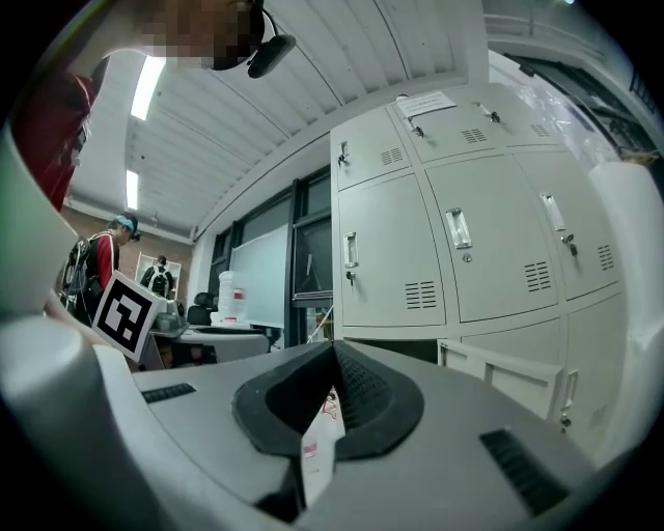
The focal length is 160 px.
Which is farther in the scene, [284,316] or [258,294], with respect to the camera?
[258,294]

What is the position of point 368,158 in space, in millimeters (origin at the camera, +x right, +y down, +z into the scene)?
(129, -384, 505)

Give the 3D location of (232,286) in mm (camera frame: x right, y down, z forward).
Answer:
(-948, 225, 1322)

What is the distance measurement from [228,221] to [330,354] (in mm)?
3546

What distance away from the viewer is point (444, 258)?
12.79 inches

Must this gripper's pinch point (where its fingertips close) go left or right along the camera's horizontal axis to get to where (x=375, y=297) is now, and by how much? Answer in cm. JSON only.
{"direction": "right", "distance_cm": 11.4}

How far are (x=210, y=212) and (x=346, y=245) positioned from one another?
12.124 ft

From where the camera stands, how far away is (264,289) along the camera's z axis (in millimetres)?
1899

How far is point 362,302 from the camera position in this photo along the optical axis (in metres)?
0.410

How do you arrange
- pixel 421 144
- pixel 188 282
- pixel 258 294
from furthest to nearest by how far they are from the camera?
pixel 188 282, pixel 258 294, pixel 421 144

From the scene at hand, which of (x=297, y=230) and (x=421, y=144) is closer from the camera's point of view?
(x=421, y=144)

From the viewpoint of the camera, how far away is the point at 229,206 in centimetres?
237.3

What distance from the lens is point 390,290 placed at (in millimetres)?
378

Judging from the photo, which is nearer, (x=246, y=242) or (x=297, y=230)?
(x=297, y=230)

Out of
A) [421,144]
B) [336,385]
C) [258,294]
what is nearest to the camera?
[336,385]

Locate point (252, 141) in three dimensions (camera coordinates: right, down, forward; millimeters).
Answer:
(-1033, -1550, 1575)

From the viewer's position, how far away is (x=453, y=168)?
341mm

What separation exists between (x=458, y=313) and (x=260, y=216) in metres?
2.795

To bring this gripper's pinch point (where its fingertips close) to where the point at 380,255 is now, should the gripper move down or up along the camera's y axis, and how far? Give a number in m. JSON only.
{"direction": "up", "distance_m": 0.072}

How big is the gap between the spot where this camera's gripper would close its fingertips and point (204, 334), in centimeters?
13.6

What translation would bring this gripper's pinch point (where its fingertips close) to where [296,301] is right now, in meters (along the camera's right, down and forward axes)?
(-0.358, 0.322, 1.377)

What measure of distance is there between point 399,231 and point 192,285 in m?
4.263

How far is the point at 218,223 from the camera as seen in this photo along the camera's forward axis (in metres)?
2.823

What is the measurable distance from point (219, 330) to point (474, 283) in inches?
19.08

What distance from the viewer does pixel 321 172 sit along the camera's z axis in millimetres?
1817

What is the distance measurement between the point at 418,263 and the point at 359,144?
0.529 m

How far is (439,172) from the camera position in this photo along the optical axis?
36.3cm
